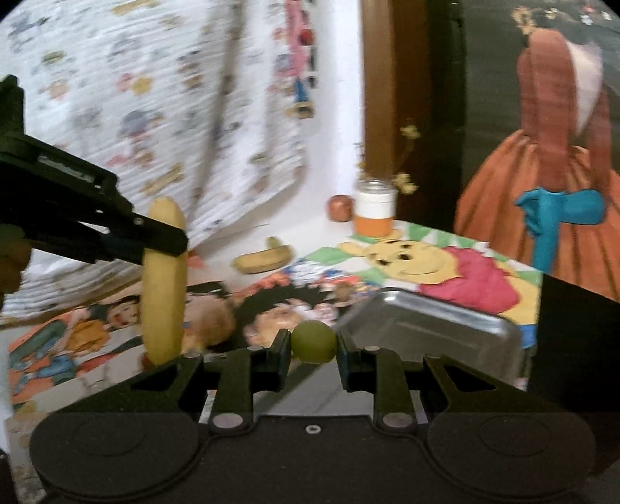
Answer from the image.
The distance from the camera to the red apple near (340,206) is 621 millimetres.
The estimated depth of the patterned cloth near (154,97) from the camera is 306 millimetres.
Measured from the camera, the orange-and-white jar near (374,211) is 532 millimetres away.
The camera sees the point at (498,62) at a depth of 463 millimetres.
The distance from the camera to the banana near (162,279) is 173 millimetres.
The distance from the camera to the metal tray near (445,314) is 324 millimetres.
The striped round melon near (210,320) lies at roughly 292 millimetres from the camera.
In camera coordinates, the small green round fruit near (312,342) has a depth of 134 millimetres.
